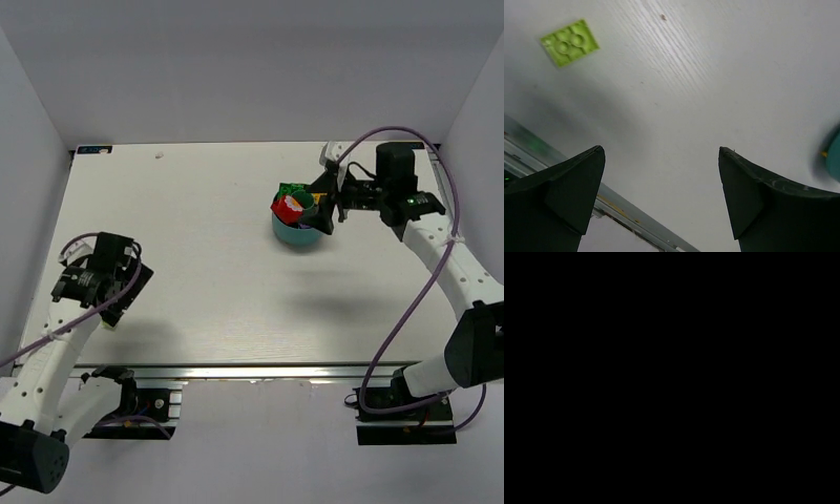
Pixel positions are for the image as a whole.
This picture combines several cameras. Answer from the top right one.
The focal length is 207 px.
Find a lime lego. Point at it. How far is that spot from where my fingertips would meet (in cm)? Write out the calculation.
Where the fingertips would meet: at (660, 151), depth ≈ 14.9 cm
Lime lego: at (569, 43), depth ≈ 20.4 cm
Forward = object depth − fingertip depth = 20.4 − 14.9 = 5.5 cm
Right of the fingertips ≈ -9.3 cm
Down from the fingertips ≈ -10.1 cm
Straight-line distance = √(forward² + right² + down²) = √(5.5² + (-9.3)² + (-10.1)²) = 14.8 cm
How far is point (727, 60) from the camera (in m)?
0.284
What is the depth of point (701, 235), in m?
0.404
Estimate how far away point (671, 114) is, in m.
0.288
